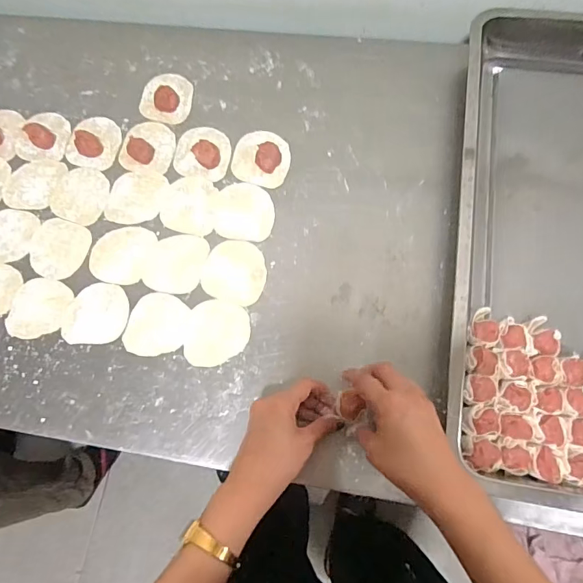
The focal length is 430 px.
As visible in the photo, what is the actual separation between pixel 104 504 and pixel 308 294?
1032 millimetres

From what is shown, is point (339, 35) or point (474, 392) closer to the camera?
point (474, 392)

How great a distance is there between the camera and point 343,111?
58.6cm

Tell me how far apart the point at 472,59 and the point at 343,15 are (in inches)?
7.93

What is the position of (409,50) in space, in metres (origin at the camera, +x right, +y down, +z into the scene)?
(0.171, -0.347, 0.625)

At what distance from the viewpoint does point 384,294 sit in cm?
49.8

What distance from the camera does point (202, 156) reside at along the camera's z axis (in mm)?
561

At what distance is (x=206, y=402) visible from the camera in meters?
0.475

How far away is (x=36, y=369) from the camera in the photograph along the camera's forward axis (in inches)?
19.75

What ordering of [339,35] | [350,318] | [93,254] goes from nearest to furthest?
[350,318], [93,254], [339,35]

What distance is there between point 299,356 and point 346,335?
0.058 m

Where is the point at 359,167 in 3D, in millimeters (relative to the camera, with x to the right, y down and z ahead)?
(87, -159, 557)

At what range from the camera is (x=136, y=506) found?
3.866 ft

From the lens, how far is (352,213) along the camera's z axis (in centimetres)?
53.6

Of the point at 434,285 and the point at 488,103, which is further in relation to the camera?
the point at 488,103

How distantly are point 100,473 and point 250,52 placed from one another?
1.109 meters

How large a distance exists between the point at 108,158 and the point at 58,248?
140 millimetres

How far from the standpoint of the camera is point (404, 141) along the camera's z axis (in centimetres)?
56.5

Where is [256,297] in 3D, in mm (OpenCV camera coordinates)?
(-42, 7, 508)

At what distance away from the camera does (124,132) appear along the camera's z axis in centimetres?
59.9

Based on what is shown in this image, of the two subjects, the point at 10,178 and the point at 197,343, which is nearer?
the point at 197,343

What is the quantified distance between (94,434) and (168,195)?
0.980 feet

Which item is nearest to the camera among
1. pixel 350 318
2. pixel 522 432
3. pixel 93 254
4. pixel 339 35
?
pixel 522 432
